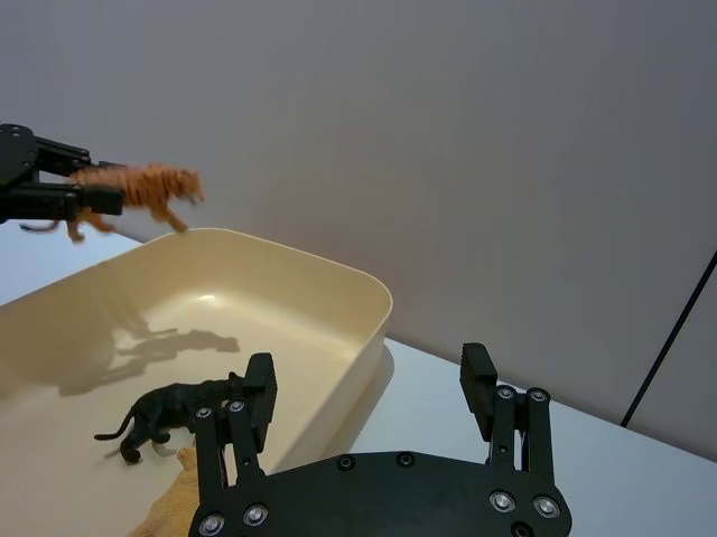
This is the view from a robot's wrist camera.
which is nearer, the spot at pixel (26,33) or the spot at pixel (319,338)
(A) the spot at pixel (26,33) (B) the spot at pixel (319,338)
B
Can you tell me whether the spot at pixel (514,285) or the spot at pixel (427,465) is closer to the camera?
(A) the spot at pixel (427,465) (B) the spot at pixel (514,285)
A
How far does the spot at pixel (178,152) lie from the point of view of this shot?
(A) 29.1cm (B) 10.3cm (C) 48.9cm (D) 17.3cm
C
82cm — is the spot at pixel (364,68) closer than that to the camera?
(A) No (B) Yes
B
